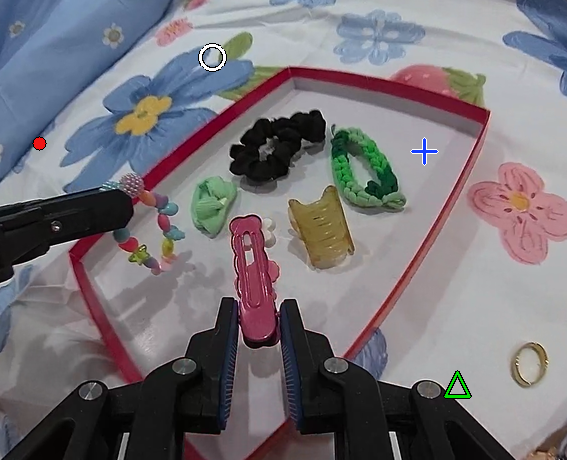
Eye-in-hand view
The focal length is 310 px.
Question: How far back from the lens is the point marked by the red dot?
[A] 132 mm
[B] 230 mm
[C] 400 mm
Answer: [C] 400 mm

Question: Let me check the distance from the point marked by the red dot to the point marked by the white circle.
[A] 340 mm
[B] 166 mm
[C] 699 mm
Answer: [A] 340 mm

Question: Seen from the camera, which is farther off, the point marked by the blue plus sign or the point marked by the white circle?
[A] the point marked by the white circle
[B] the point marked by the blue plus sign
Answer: [A] the point marked by the white circle

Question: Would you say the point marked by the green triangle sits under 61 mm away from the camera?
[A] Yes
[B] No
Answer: [B] No

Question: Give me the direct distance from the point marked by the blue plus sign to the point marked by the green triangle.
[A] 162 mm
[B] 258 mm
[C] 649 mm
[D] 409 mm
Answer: [A] 162 mm

